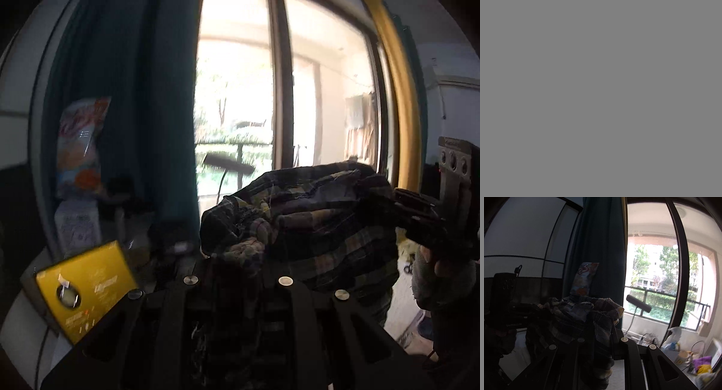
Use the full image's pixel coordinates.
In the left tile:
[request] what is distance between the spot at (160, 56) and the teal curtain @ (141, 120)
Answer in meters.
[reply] The vector from the spot at (160, 56) to the teal curtain @ (141, 120) has a length of 0.180 m.
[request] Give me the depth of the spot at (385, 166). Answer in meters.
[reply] Relative to the camera, the spot at (385, 166) sits at a depth of 0.903 m.
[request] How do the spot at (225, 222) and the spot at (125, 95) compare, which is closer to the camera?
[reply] Of the spot at (225, 222) and the spot at (125, 95), nearest the camera position is the spot at (225, 222).
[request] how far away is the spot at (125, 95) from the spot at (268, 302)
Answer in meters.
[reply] The distance separating the spot at (268, 302) and the spot at (125, 95) is roughly 0.581 m.
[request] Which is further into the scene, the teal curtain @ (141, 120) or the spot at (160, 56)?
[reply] Checking the teal curtain @ (141, 120) against the spot at (160, 56), the farther from the camera turns out to be the teal curtain @ (141, 120).
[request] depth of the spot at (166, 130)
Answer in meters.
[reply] The z-distance from the camera to the spot at (166, 130) is 0.415 m.
